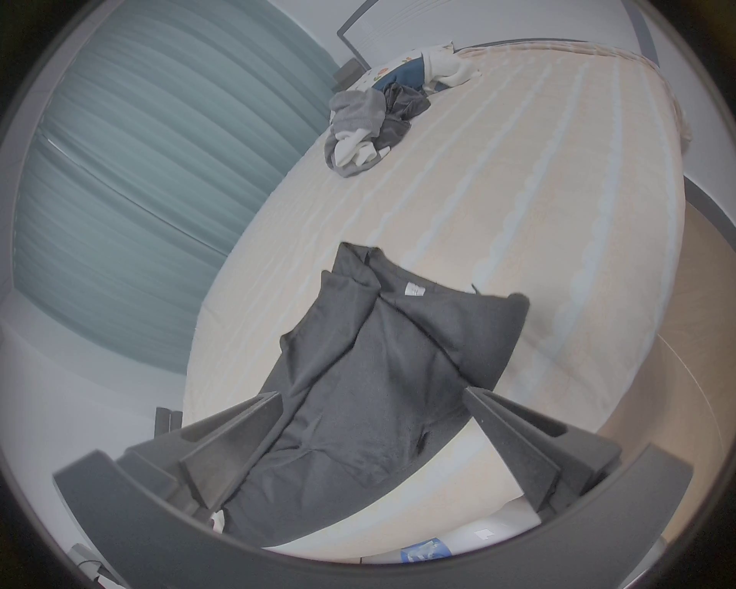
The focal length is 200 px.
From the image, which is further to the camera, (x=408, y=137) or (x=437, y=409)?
(x=408, y=137)

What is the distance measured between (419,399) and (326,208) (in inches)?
15.49

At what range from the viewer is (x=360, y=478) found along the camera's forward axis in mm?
129

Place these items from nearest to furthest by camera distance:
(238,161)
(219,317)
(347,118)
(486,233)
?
(486,233), (347,118), (219,317), (238,161)

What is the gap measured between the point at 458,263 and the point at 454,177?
0.129 metres

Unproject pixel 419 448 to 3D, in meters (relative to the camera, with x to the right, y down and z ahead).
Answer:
(0.038, 0.112, 0.122)

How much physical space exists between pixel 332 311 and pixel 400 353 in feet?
0.352

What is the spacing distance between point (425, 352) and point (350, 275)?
0.426 feet

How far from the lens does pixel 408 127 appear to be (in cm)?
34.5

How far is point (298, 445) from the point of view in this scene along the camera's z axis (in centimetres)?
18.5

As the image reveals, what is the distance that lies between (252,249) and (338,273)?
625 millimetres

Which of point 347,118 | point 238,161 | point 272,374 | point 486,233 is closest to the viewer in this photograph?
point 486,233

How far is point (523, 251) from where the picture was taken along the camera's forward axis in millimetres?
139

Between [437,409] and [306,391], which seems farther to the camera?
[306,391]

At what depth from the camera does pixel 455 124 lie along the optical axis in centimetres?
26.1

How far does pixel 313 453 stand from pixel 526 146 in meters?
0.422

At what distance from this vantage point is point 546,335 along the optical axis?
0.356ft

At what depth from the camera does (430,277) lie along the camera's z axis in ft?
0.614

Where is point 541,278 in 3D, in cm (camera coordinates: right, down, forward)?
(13.4, -1.2, 12.3)

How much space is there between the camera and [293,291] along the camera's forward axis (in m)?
0.341

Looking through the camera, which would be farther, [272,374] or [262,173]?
[262,173]

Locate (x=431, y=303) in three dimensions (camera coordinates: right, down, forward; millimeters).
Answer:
(51, 7, 156)

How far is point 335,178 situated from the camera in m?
0.453
